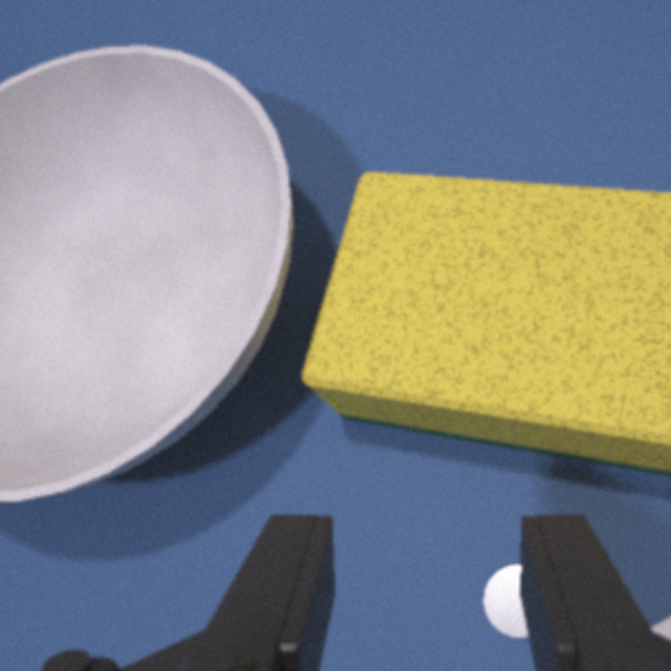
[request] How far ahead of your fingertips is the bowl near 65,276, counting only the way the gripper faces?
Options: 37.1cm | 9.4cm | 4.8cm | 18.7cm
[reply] 18.7cm
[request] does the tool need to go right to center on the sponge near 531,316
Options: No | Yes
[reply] Yes
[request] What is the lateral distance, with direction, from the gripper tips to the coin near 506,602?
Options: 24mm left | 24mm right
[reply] 24mm right
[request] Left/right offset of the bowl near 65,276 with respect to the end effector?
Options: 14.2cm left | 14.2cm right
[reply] 14.2cm left
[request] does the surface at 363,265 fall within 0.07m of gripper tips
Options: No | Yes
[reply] No
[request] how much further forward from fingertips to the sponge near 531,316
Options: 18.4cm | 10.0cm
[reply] 10.0cm
